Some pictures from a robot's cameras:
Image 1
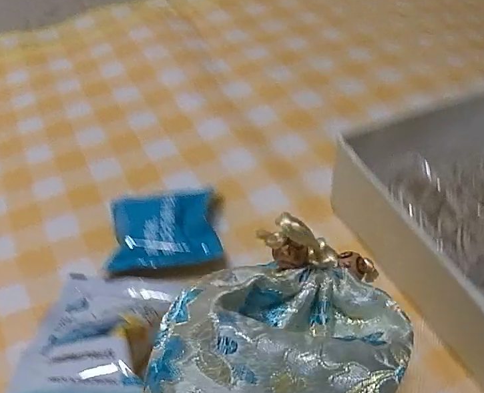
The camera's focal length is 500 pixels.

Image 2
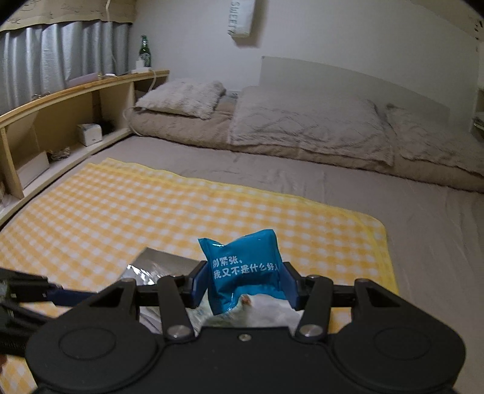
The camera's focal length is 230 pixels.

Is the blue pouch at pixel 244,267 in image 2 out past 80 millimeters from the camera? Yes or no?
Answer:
Yes.
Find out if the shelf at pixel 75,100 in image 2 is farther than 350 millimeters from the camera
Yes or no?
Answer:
Yes.
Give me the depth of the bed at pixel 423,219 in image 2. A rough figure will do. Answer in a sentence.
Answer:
The camera is 564 millimeters from the bed at pixel 423,219 in image 2.
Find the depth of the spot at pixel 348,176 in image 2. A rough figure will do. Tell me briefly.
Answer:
766 millimeters or so.
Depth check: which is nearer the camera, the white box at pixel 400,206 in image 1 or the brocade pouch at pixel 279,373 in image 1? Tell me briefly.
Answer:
The brocade pouch is nearer.
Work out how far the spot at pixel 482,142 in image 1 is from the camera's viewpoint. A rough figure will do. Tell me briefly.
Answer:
About 315 millimeters from the camera.
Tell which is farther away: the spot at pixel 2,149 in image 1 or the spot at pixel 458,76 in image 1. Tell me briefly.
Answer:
The spot at pixel 458,76 in image 1.
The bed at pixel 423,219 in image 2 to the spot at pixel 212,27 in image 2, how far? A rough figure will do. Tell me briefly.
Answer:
Somewhere around 1335 millimeters.
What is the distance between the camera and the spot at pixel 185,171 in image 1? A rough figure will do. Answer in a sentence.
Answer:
The camera is 314 millimeters from the spot at pixel 185,171 in image 1.
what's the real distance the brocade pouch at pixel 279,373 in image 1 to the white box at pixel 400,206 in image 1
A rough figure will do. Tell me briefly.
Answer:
Around 138 millimeters.
